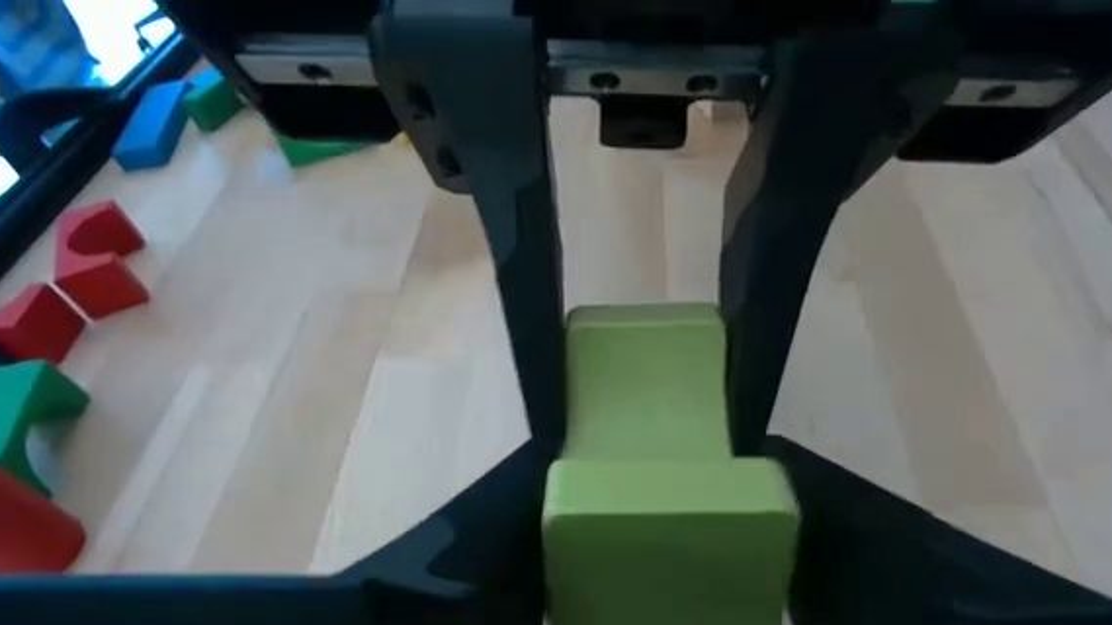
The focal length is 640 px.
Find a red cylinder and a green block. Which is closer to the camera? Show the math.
Red cylinder: at (16, 534), depth ≈ 22.7 cm
Green block: at (212, 98), depth ≈ 44.3 cm
Compare the depths: 22.7 < 44.3
Closer: red cylinder
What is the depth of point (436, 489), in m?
0.256
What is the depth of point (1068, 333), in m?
0.284
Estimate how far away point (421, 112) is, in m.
0.122
